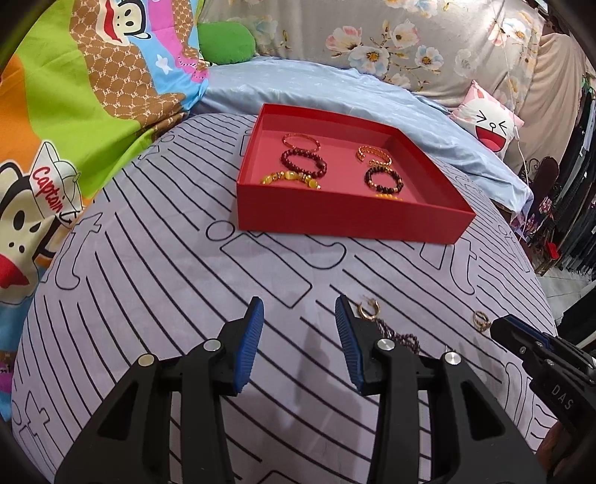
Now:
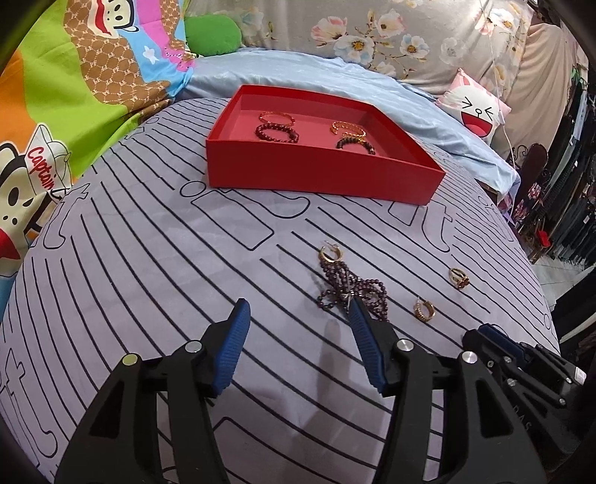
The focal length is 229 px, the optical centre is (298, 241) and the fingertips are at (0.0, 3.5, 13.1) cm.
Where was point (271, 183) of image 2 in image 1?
[305, 227]
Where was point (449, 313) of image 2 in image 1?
[473, 359]
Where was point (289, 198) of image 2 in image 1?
[325, 245]
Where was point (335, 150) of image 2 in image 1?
[371, 197]
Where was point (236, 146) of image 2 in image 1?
[270, 191]
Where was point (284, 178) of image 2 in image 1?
[318, 223]
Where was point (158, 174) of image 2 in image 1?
[179, 209]
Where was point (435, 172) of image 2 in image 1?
[466, 214]
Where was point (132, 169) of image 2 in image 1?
[150, 201]
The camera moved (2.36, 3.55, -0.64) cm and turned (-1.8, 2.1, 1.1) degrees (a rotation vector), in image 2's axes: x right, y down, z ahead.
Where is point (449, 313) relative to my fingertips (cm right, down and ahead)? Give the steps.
Match in image 1: (473, 359)
Lens distortion: too large to triangulate
Estimated depth ≈ 15.5 cm
Right of the camera ≈ 12.7 cm
Down from the camera ≈ 6.0 cm
Offset = (right, down, depth) - fingertips = (12.7, 6.0, 15.5) - (0.0, 3.5, 13.1) = (12.7, 2.5, 2.4) cm
Between the fingers? no
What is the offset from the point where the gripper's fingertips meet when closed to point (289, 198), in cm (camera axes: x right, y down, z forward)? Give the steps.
Match in image 1: (325, 245)
Lens distortion: small
Without the rotation = (325, 245) rotated by (1.8, -2.1, -1.1) degrees = (317, 237)
Parallax in y = 237 - 198 = 39 px
Pixels from centre = 237 - 241 = -4 px
Depth = (focal length · move down - pixels from centre · move ahead) / parallax = (229 · 3.55 - (-4) · (-0.64)) / 39 = (812.95 - 2.56) / 39 = 810.39 / 39 = 20.8 cm
Right of the camera = (x - centre x) · depth / focal length = (289 - 298) · 20.8 / 229 = -0.8 cm
Down from the camera = (y - centre y) · depth / focal length = (198 - 241) · 20.8 / 229 = -3.9 cm
Offset = (right, down, depth) - fingertips = (-0.8, -3.9, 20.8) - (0.0, 3.5, 13.1) = (-0.8, -7.4, 7.7) cm
Between the fingers? no
